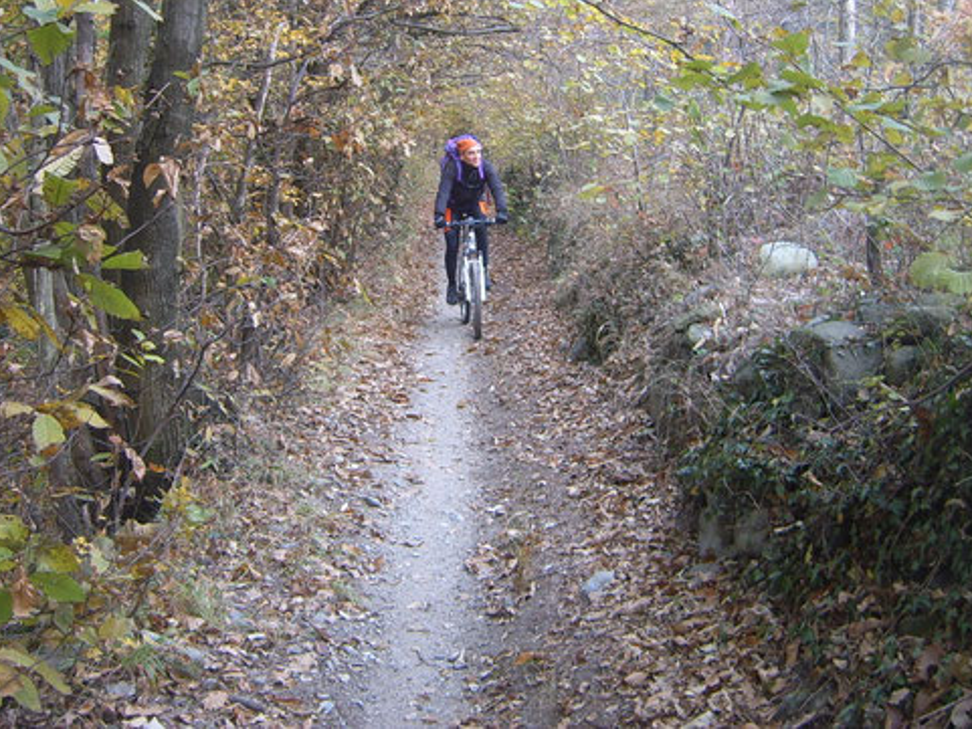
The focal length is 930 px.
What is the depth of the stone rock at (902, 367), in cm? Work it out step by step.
Opposite edges: (901, 345), (901, 384)
Physical span ≈ 20.5 cm
Apparent span = 384 − 345 = 39 px
Depth = focal length × physical span / apparent span = 930 × 20.5 / 39 = 488.8 cm
